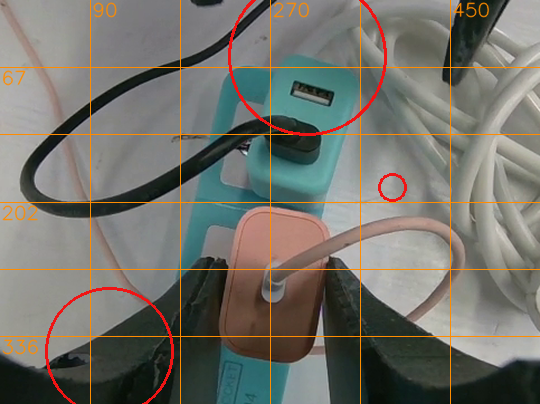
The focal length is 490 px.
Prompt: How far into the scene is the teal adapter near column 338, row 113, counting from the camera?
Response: 14.6 cm

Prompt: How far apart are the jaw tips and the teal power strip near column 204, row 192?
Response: 5.2 cm

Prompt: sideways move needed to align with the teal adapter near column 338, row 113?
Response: right: 2.0 cm

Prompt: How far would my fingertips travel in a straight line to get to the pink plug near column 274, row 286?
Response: 2.2 cm

